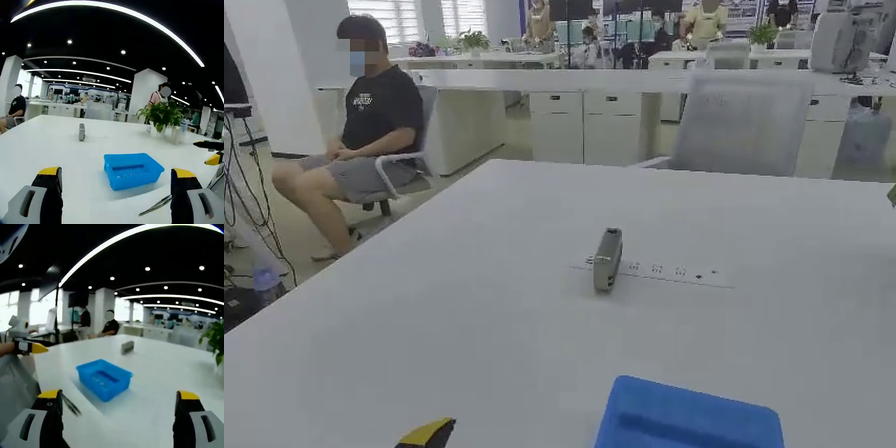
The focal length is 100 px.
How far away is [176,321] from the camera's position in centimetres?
450.5

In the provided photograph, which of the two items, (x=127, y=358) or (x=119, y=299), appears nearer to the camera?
(x=127, y=358)

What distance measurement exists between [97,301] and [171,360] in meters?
4.096

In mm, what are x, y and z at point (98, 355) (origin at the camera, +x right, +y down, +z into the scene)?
(-86, 116, 599)

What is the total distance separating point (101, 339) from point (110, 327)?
1123mm

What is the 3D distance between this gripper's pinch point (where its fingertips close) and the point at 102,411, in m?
0.147

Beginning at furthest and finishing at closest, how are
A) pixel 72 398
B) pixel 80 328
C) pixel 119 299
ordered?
pixel 119 299
pixel 80 328
pixel 72 398

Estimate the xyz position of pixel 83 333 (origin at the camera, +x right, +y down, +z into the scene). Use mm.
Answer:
(-756, -61, 2534)

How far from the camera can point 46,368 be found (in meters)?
0.382

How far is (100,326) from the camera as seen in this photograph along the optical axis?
4130mm

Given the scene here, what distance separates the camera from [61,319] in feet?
12.872

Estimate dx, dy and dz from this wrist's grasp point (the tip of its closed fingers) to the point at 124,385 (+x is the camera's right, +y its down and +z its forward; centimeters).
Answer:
(2.5, 7.8, 15.0)

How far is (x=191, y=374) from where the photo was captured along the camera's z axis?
1.086 feet

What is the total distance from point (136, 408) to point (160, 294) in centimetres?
519.5

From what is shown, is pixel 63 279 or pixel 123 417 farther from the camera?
pixel 63 279

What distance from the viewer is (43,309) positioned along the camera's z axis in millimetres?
3257

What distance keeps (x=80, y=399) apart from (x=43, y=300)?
4.365m

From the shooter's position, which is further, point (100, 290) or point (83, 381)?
point (100, 290)

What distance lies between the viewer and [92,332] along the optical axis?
464.3 centimetres

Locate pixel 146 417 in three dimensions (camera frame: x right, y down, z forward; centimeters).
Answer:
(8.1, 19.8, 16.8)

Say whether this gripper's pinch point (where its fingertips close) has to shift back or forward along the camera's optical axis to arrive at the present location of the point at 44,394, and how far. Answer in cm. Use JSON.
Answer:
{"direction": "back", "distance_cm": 4.4}

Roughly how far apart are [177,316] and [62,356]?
5.605 metres

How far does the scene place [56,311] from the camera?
0.827 m

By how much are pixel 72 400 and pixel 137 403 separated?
0.188 meters

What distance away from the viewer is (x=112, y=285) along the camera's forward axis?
411.4 centimetres

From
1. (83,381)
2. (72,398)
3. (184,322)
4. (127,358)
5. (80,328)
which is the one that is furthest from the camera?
(184,322)

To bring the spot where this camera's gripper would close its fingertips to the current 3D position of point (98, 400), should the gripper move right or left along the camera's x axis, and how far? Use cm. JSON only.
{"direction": "left", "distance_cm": 5.4}
